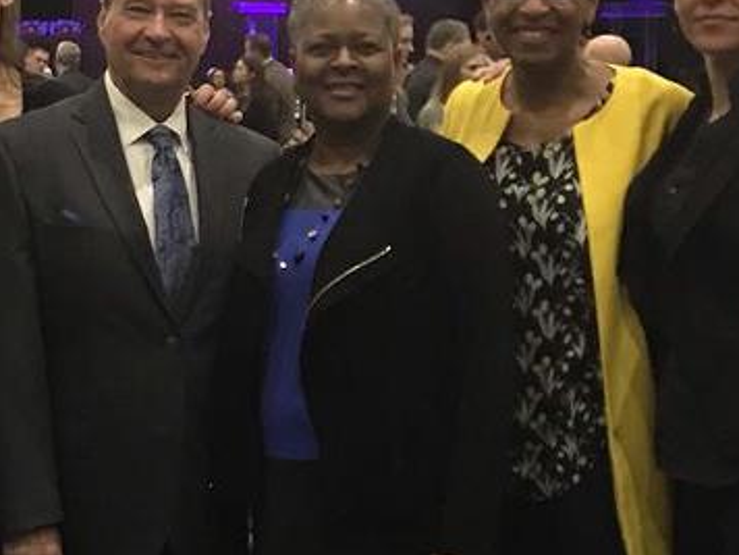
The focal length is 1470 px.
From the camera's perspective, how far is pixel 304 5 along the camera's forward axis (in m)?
2.16

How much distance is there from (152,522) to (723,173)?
3.20 feet

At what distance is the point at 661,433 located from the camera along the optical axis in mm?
2274

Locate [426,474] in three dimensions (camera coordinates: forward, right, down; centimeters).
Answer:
(213, 8, 28)

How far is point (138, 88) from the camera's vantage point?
2234 mm

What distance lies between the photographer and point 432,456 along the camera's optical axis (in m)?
2.13

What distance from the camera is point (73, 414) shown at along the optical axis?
2161 millimetres

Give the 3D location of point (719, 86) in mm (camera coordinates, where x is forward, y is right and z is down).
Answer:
(2319, 533, -294)

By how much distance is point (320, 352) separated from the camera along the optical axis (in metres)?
2.09

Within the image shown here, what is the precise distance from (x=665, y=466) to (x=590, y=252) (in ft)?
1.10

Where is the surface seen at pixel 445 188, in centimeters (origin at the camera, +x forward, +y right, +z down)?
(211, 11, -13)

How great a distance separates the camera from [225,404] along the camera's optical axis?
219cm

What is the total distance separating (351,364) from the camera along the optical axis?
6.86 feet

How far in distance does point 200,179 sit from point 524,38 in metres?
0.55

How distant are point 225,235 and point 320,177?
0.17 m

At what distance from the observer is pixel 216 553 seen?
225 centimetres

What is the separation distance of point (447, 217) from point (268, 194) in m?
0.28

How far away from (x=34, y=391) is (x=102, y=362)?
0.36 feet
